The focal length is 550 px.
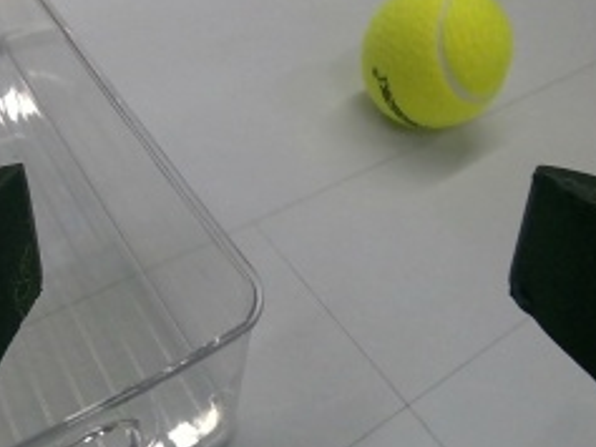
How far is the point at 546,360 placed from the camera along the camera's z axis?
0.671ft

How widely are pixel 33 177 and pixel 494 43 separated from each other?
20.3 centimetres

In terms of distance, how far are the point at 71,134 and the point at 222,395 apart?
5.66 inches

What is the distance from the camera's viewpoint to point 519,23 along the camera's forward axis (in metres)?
0.364

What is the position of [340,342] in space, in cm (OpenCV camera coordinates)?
(1.5, 4.3, 19.5)

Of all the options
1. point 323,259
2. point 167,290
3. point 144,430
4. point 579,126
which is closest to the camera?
point 144,430

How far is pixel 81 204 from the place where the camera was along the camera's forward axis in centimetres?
21.8

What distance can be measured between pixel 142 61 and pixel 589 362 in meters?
0.263

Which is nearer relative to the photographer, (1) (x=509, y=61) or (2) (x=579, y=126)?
(1) (x=509, y=61)

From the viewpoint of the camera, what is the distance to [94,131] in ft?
0.812

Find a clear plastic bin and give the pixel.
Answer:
(86, 151)

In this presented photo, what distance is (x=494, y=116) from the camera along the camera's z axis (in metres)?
0.296

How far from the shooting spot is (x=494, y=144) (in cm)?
28.1

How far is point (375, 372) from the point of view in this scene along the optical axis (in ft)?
0.623

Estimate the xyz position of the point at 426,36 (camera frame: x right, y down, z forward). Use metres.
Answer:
(0.052, -0.078, 0.235)

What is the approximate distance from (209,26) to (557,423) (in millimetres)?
262

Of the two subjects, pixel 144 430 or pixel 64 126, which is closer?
pixel 144 430

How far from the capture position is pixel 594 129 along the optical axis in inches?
11.83
